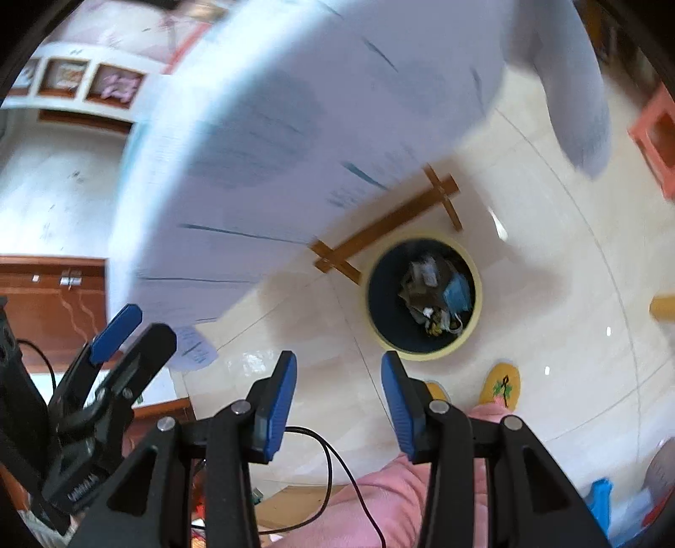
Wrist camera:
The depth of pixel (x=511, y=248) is 54.0 centimetres.
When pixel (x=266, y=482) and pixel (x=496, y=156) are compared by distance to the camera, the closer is pixel (x=496, y=156).
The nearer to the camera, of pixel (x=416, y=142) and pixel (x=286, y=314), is pixel (x=416, y=142).
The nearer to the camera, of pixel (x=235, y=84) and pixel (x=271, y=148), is pixel (x=235, y=84).
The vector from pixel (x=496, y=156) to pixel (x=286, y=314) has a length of 89.0 centimetres.
